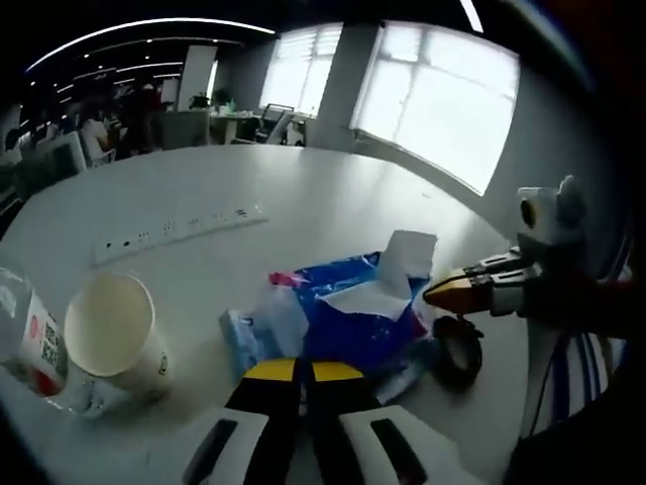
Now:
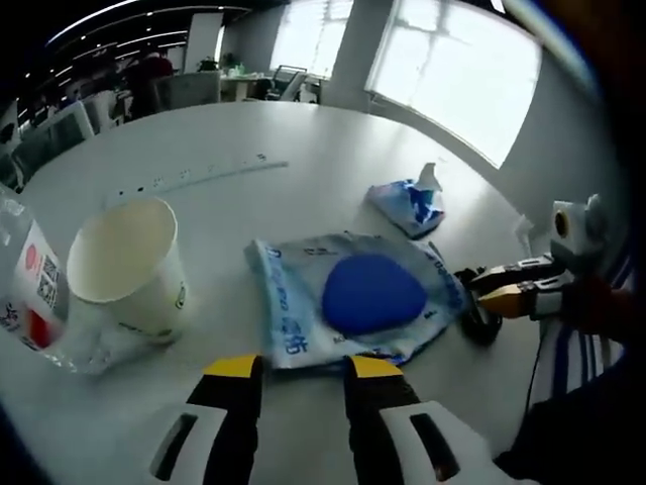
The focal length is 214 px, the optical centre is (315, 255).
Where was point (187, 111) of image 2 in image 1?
[175, 154]
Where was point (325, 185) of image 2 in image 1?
[306, 240]
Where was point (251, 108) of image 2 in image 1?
[239, 152]
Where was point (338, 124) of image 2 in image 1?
[322, 168]
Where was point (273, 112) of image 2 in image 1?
[259, 157]
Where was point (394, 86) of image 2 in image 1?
[378, 122]
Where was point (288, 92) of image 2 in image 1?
[275, 132]
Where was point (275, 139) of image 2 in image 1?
[257, 190]
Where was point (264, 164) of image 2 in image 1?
[246, 220]
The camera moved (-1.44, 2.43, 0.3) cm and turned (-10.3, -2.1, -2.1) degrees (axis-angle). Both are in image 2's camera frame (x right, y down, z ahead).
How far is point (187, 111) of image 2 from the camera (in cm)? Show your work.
Same point in image 1: (175, 154)
Lens distortion: too large to triangulate
Depth by eye ≈ 49.8 cm
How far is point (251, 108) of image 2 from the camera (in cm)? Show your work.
Same point in image 1: (239, 152)
Lens distortion: too large to triangulate
Depth by eye ≈ 52.5 cm
